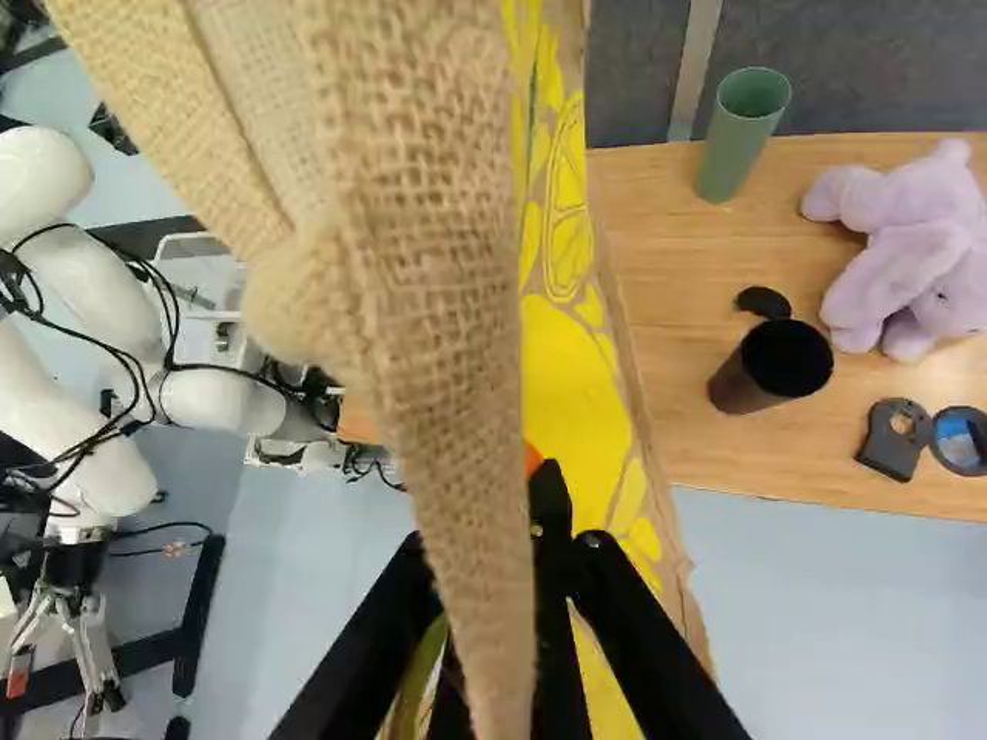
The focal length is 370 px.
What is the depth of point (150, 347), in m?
0.623
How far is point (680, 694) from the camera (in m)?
0.082
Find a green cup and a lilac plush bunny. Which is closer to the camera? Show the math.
Green cup: pixel (751, 93), depth: about 50.1 cm
Lilac plush bunny: pixel (913, 285), depth: about 39.8 cm
Compare the depths: 39.8 < 50.1
Closer: lilac plush bunny
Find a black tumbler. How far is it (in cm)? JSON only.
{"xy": [782, 361], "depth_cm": 44.9}
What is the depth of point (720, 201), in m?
0.610
